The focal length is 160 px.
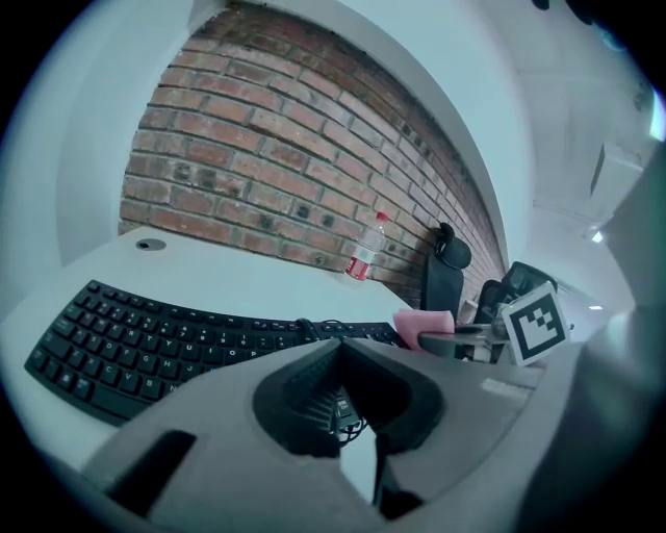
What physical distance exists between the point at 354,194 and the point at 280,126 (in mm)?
274

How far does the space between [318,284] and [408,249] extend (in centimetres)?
45.4

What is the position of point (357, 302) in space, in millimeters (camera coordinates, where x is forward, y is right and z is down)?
(379, 50, 93)

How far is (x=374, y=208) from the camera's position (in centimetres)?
49.8

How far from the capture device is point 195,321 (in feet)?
0.384

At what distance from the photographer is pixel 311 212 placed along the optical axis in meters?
0.421

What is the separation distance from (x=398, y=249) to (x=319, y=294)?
417 mm

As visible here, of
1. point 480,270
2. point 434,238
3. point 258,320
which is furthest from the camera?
point 480,270

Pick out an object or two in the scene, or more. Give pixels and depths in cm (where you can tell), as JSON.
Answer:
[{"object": "keyboard", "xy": [124, 337]}, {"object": "cloth", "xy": [421, 325], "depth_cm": 21.6}]

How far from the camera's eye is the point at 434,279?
540 mm

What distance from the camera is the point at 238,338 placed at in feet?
0.419

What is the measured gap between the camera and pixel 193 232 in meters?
0.308

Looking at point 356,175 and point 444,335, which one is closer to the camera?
point 444,335

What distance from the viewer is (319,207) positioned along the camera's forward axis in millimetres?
424

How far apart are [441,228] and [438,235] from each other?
0.063 meters

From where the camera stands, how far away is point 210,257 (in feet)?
0.919

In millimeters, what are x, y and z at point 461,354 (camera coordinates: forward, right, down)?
(147, 152, 110)

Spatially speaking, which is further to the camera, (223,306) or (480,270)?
(480,270)
